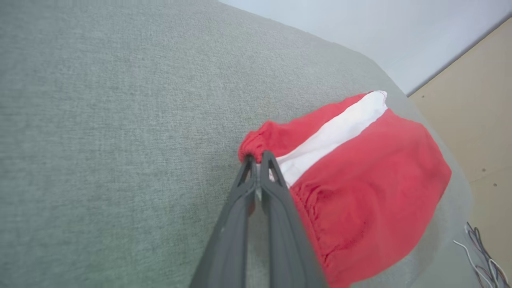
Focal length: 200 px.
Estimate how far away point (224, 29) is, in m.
0.25
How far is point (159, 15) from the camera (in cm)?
20.8
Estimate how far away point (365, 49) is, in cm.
74.8
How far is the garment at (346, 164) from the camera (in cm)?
20.5
